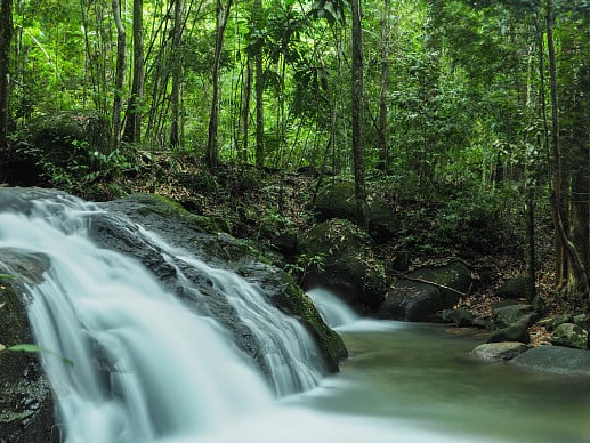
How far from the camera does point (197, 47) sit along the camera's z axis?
47.6ft

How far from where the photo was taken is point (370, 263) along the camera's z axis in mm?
12482

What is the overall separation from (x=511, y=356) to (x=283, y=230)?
5.73 m

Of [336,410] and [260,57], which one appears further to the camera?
[260,57]

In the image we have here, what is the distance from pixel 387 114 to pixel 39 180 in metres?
9.84

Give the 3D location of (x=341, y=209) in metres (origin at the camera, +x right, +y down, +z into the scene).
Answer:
(1.10, -0.28, 13.68)

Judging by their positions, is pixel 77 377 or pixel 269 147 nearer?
pixel 77 377

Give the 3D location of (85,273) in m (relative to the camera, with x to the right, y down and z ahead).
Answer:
(-2.38, 0.59, 6.57)

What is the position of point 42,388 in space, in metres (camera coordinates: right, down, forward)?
(-1.88, 1.24, 4.33)

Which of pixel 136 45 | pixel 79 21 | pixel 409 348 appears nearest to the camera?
pixel 409 348

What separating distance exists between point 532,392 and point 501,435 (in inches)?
68.7

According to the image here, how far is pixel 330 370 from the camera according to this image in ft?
24.9

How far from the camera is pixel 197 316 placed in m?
6.70

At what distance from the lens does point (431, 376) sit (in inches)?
307

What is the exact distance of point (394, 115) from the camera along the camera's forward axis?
48.8 feet

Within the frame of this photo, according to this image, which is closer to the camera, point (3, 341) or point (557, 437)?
point (3, 341)

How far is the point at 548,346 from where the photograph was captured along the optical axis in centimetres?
843

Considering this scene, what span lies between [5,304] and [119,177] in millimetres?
7401

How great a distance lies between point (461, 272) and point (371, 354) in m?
4.86

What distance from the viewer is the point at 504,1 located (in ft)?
29.4

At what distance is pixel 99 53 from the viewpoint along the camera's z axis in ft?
56.5

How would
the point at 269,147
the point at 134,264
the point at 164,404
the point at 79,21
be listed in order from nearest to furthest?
the point at 164,404, the point at 134,264, the point at 79,21, the point at 269,147

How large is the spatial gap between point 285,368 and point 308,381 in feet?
1.24
